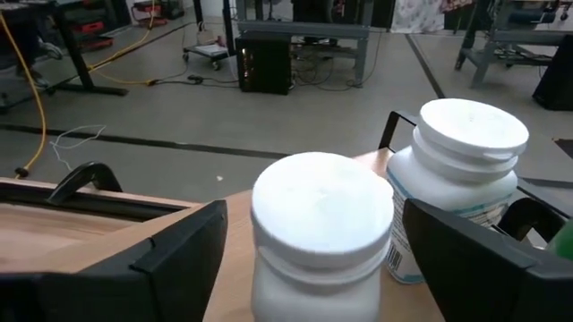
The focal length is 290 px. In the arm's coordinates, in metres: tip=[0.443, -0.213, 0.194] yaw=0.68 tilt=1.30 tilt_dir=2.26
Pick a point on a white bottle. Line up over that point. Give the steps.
White bottle: at (320, 234)
Going straight down, the gripper lands at: (321, 211)
Gap right in the image ≈ -0.002 m
Gap up in the image ≈ -0.024 m
Image right, in the arm's axes = (cos(yaw), sin(yaw)) = (cos(0.68), sin(0.68)) = (0.778, 0.629)
Image up, in the arm's axes = (-sin(yaw), cos(yaw)) = (-0.629, 0.778)
Move = gap right · image right + gap up · image up = -0.002 · (0.778, 0.629) + (-0.024) · (-0.629, 0.778) = (0.014, -0.020) m
Goal = tip + move = (0.443, -0.213) + (0.014, -0.020) = (0.457, -0.233) m
Length of the move = √(0.014² + (-0.020)²) = 0.024 m
Lined up already (within 0.02 m)? 0.024 ≥ 0.02, so no
